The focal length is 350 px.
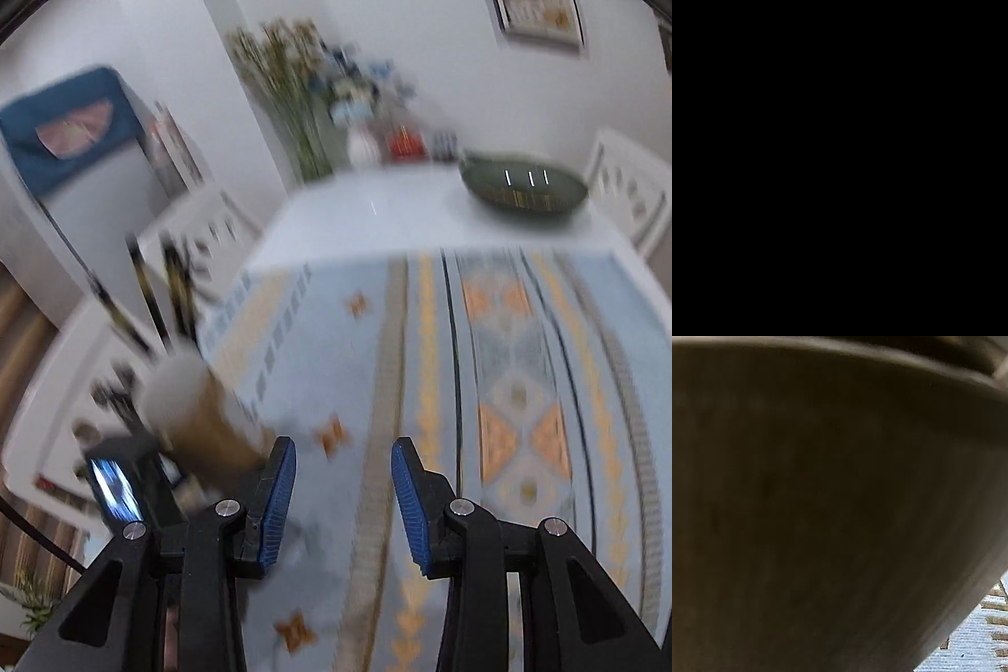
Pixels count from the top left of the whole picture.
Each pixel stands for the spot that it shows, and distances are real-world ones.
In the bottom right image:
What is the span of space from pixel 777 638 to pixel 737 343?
0.039 m

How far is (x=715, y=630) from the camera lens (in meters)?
0.045

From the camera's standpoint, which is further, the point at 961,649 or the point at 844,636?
the point at 961,649

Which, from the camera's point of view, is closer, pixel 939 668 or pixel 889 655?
pixel 889 655

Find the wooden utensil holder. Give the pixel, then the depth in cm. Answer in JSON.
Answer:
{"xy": [774, 525], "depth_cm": 3.7}

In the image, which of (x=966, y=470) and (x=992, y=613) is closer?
(x=966, y=470)

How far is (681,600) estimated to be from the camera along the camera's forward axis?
1.64 inches

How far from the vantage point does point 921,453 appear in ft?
0.123

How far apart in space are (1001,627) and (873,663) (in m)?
0.167

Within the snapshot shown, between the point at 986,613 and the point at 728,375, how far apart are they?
8.17 inches

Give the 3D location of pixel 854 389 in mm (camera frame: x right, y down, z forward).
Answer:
(2, -11, 34)

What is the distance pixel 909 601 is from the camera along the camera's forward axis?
51mm

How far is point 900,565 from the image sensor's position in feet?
0.148

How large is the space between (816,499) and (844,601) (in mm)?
17

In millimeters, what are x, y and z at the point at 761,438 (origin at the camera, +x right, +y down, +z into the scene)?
(-7, -6, 33)

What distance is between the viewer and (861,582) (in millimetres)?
45

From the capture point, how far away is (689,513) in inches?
1.39

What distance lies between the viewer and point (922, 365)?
0.034 meters
